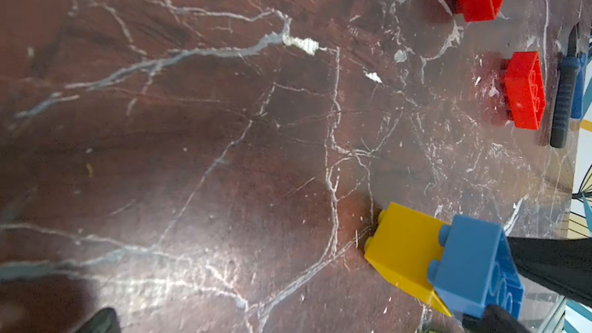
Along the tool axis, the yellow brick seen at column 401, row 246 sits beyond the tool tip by 69mm.
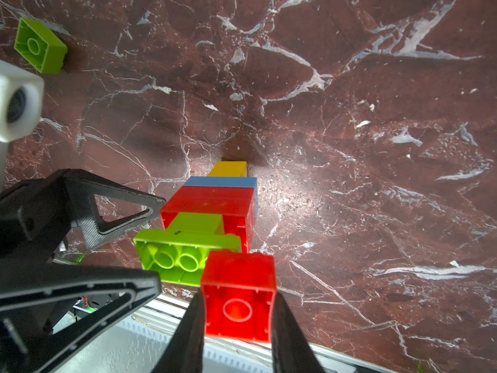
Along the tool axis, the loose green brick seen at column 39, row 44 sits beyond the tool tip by 174mm.
